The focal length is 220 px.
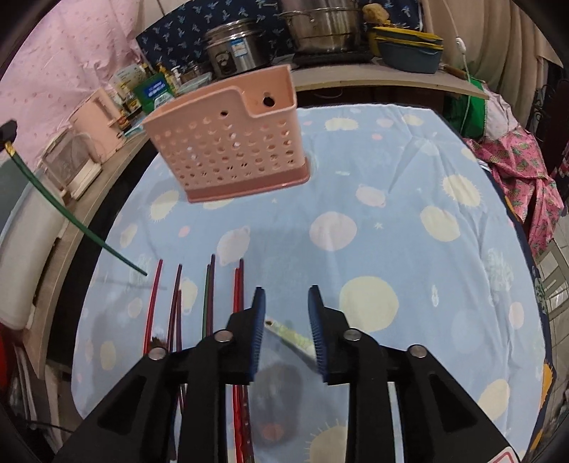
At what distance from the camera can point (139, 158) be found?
1.795 ft

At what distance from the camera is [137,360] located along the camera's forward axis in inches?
7.35

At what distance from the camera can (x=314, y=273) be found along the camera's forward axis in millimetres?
203

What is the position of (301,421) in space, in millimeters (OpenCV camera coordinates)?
(12, 147, 133)

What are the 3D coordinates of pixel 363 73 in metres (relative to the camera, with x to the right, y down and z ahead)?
(0.220, -0.467, 0.463)

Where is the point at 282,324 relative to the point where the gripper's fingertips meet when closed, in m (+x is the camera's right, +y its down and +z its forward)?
(-0.004, 0.038, 0.054)

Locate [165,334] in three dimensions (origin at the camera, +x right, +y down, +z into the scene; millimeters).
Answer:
(-132, 104, 200)

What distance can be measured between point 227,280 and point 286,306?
0.229 feet

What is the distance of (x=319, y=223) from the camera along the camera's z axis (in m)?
0.230

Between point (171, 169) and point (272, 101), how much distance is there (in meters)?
0.160

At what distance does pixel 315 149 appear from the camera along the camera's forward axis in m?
0.313

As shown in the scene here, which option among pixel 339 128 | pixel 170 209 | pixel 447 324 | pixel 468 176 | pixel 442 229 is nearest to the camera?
pixel 447 324

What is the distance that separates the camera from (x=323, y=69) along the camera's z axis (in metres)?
0.531

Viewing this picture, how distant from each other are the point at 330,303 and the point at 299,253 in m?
0.059

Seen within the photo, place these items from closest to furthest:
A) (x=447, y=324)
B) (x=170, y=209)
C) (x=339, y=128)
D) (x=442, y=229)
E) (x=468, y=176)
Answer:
(x=447, y=324), (x=442, y=229), (x=468, y=176), (x=170, y=209), (x=339, y=128)

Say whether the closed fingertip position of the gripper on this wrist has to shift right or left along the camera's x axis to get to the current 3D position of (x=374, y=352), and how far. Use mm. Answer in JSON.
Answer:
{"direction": "right", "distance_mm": 30}

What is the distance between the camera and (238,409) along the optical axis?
146 mm

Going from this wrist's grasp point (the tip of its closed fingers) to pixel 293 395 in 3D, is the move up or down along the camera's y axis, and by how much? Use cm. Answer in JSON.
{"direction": "down", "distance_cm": 9.0}

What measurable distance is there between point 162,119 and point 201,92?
0.069m

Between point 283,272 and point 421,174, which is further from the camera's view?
point 421,174

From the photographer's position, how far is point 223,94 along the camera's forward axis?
0.176 meters

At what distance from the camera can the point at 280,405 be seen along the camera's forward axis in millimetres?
144

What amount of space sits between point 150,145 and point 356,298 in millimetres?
741

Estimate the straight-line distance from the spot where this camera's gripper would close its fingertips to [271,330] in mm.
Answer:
71

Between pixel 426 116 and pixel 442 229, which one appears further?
pixel 426 116

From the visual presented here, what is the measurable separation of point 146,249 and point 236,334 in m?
0.269
